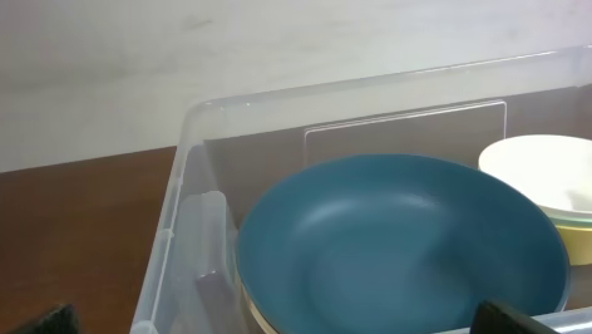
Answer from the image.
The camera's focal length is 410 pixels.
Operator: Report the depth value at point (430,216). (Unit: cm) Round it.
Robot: Estimated at 33 centimeters.
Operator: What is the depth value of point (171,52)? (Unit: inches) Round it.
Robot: Roughly 22 inches from the viewpoint.
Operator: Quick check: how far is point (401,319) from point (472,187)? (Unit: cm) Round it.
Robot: Somewhere around 12 centimeters.
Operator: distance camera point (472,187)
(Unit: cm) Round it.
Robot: It's about 32 centimeters away.
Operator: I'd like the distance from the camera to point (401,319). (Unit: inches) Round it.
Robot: Its depth is about 10 inches.
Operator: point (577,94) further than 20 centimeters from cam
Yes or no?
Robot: yes
